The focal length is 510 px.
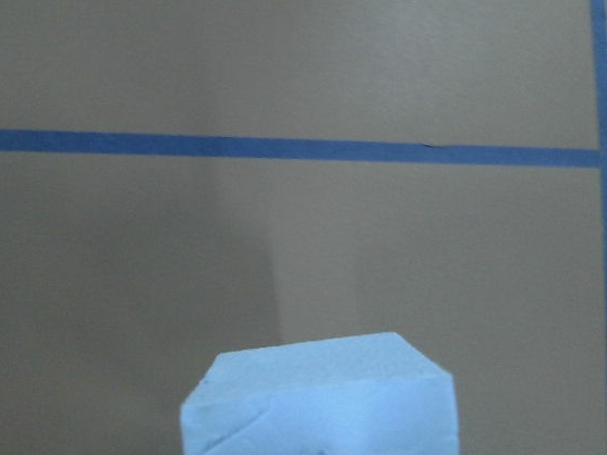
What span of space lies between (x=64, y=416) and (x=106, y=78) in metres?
0.156

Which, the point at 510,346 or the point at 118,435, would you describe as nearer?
the point at 118,435

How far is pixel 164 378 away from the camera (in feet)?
0.753

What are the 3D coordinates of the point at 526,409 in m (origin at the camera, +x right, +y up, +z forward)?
(0.112, -0.091, 0.255)

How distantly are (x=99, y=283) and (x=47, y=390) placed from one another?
52mm

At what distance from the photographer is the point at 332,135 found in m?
0.248

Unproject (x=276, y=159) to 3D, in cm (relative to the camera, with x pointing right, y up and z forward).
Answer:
(-1.3, 3.3, 24.3)

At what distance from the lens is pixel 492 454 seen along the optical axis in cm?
25.0

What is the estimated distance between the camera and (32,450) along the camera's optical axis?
22.1cm

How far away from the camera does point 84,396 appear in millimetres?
225

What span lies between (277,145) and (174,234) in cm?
6.4

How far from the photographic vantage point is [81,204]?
231 mm

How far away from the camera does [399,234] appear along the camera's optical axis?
0.249 m

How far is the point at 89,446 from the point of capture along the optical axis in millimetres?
224

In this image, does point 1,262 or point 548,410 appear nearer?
point 1,262

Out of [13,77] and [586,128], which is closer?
[13,77]

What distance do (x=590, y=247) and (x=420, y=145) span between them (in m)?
0.105

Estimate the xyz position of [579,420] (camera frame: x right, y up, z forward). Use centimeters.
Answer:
(14.0, -9.9, 25.9)

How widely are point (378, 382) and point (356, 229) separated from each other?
0.125m

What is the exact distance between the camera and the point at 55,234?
0.229 m

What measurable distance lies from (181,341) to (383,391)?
0.130m
